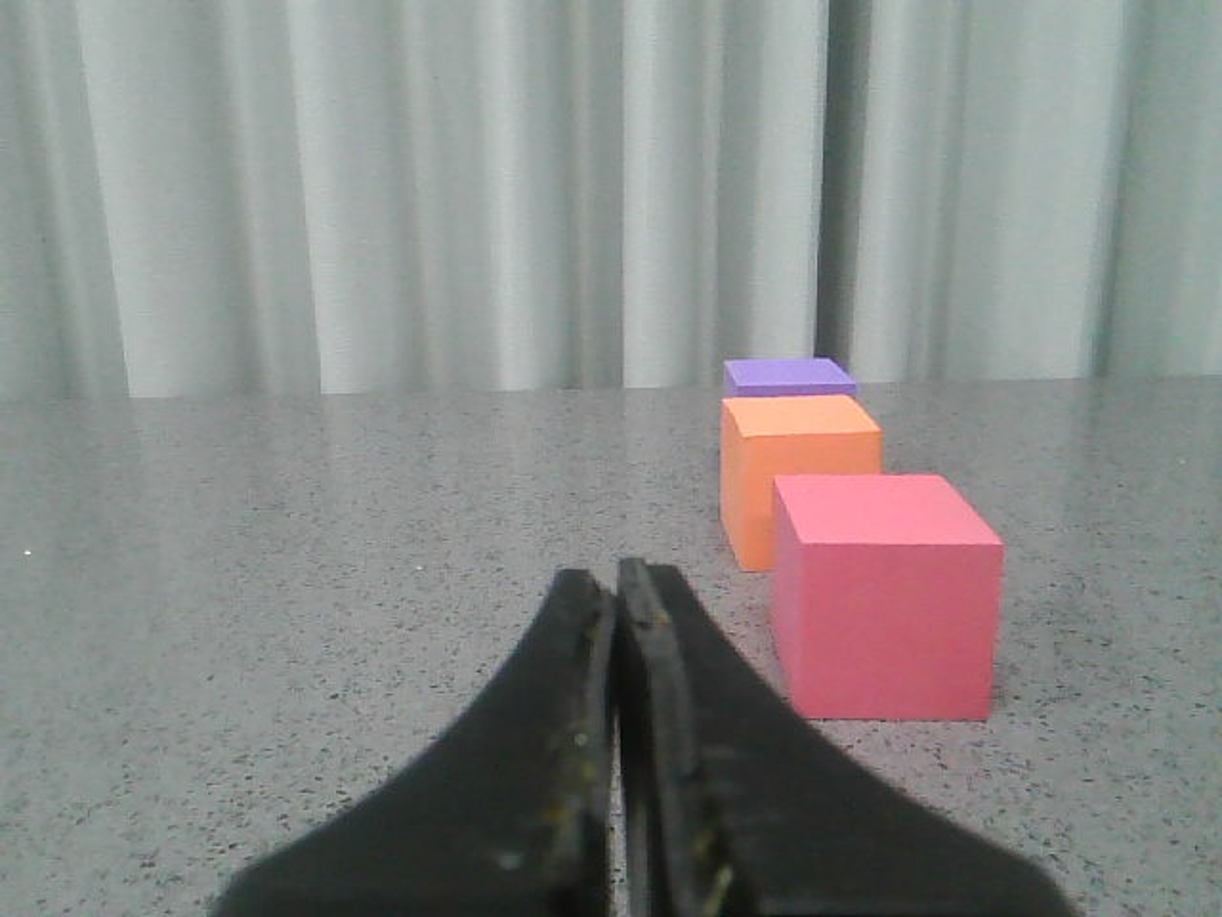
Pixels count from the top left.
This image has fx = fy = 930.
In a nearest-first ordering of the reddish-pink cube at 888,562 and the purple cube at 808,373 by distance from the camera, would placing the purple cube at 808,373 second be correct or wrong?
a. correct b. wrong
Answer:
a
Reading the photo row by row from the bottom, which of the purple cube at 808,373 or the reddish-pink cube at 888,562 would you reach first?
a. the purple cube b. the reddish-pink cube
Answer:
b
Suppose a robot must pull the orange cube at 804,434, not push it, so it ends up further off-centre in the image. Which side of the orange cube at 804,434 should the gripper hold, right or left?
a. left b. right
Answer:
b
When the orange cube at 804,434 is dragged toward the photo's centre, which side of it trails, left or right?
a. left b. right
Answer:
b
